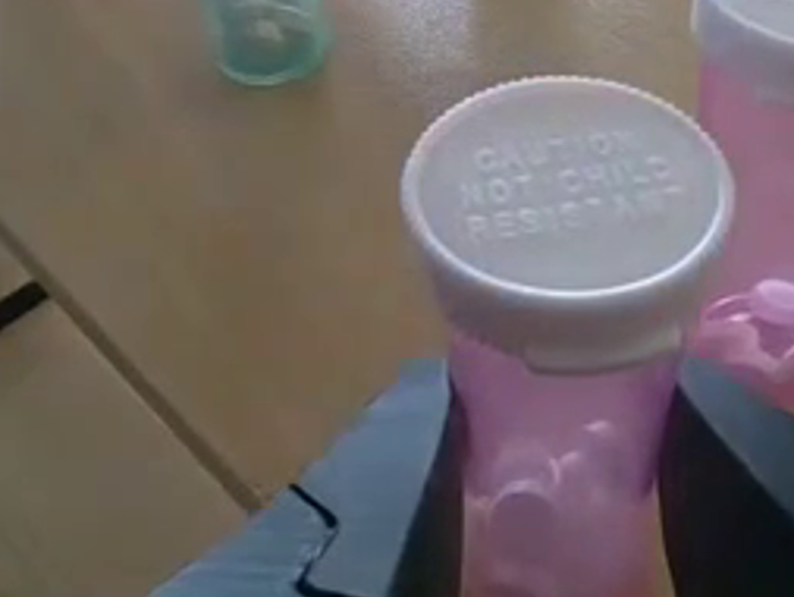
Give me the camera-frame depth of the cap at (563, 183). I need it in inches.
It's 3.2 inches away.
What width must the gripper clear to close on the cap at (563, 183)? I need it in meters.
Around 0.025 meters, I'd say.
